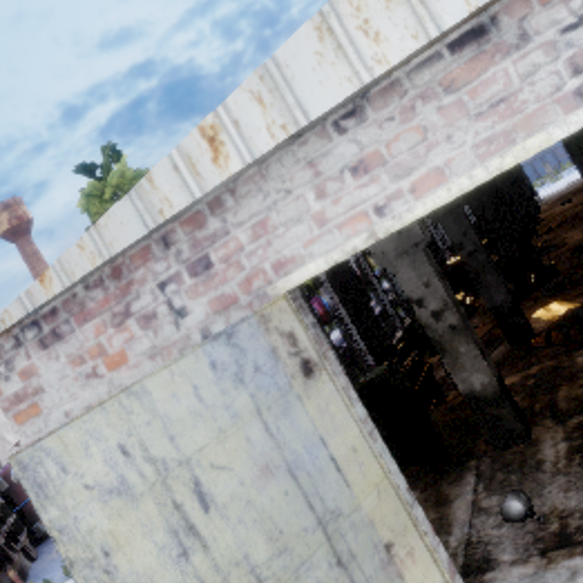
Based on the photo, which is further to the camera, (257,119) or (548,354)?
(548,354)

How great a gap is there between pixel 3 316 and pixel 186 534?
3376 millimetres

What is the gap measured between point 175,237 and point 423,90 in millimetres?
2373

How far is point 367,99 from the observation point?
18.3ft

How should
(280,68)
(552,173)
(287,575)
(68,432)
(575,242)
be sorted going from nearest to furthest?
(68,432) < (287,575) < (280,68) < (575,242) < (552,173)

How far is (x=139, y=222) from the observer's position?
6085 mm

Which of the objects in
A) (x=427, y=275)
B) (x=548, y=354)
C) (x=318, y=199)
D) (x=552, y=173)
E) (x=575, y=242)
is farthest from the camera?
(x=552, y=173)

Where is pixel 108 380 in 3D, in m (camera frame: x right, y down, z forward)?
(-1.82, 0.88, 6.82)

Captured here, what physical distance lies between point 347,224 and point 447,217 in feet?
37.8

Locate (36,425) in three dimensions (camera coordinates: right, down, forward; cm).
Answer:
(-271, 142, 722)

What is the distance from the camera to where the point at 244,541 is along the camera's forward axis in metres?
4.83

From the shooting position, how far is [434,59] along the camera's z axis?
5379 millimetres

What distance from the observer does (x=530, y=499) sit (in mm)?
8974

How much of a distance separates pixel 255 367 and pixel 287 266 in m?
0.98

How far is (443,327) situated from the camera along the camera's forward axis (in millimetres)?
11294

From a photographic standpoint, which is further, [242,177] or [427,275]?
[427,275]

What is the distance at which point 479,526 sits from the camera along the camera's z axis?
941 cm

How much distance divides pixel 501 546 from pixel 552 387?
507cm

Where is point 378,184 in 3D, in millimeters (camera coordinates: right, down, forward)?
(631, -816, 5672)

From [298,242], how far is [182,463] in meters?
2.14

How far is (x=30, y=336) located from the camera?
7.01m

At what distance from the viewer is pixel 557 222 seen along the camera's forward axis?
113ft

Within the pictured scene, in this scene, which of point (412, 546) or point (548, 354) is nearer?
point (412, 546)
